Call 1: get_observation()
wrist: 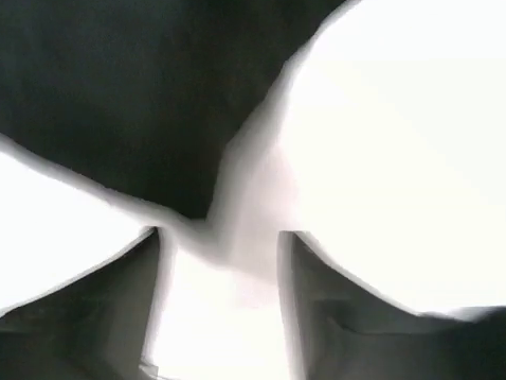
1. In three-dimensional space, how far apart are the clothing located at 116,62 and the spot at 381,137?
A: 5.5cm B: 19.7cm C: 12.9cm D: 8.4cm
C
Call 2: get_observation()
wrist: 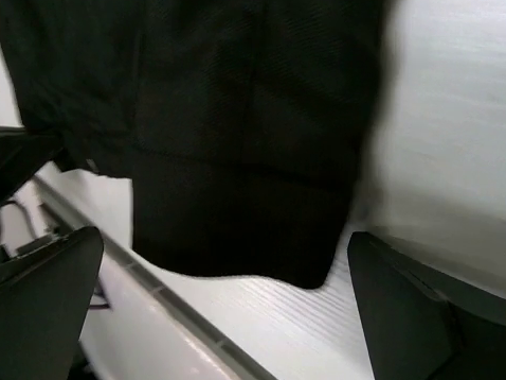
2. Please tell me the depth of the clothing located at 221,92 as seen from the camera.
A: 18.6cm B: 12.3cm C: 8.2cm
B
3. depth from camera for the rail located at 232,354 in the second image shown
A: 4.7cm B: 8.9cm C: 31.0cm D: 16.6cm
C
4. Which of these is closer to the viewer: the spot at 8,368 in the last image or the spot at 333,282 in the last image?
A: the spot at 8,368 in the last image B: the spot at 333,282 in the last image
A
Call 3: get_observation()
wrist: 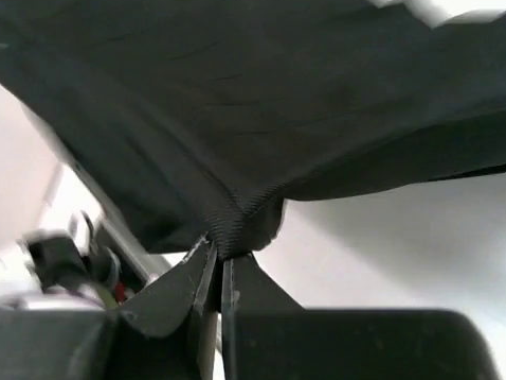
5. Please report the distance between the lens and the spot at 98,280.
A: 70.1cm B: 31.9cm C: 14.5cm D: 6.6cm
A
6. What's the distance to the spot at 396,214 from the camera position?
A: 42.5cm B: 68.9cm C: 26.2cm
A
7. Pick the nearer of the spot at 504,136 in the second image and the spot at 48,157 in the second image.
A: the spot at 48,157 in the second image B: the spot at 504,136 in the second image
B
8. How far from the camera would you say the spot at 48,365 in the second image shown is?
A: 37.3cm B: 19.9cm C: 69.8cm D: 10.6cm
D
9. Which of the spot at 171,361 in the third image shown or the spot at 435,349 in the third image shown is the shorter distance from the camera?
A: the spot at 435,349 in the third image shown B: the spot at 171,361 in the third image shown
A
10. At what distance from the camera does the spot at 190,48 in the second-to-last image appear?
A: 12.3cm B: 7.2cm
A
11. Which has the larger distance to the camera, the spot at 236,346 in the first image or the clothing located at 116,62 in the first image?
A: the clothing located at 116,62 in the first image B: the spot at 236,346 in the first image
B
